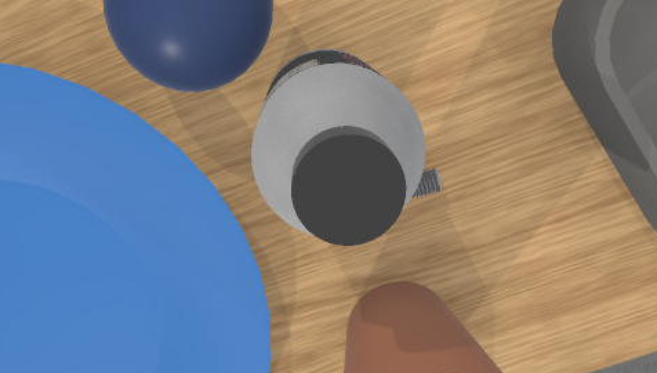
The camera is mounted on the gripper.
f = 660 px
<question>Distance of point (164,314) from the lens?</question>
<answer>33cm</answer>
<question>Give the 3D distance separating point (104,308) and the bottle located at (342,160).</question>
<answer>21cm</answer>
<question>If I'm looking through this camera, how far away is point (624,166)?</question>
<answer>31cm</answer>
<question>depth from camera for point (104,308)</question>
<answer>33cm</answer>
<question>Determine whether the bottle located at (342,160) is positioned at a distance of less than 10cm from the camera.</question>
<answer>no</answer>
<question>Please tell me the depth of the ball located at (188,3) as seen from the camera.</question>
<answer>24cm</answer>
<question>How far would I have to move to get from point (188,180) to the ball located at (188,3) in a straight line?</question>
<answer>9cm</answer>
